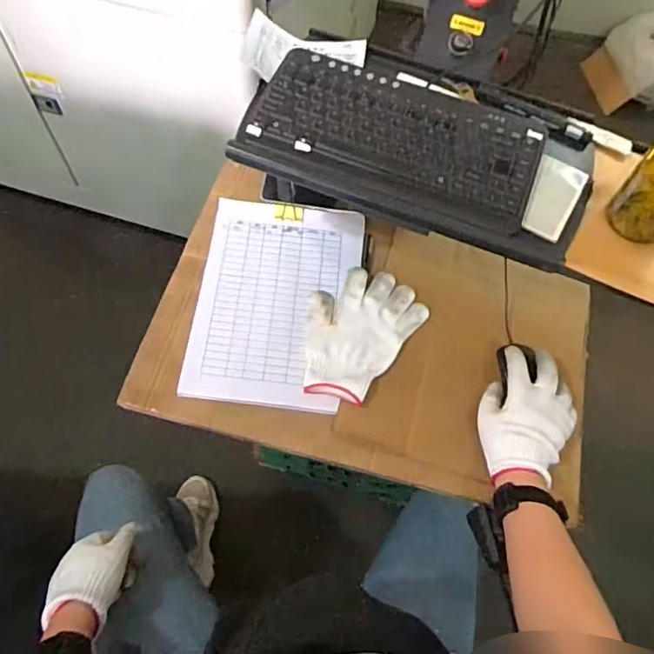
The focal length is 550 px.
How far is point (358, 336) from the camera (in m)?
0.702
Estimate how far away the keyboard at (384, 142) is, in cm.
61.8
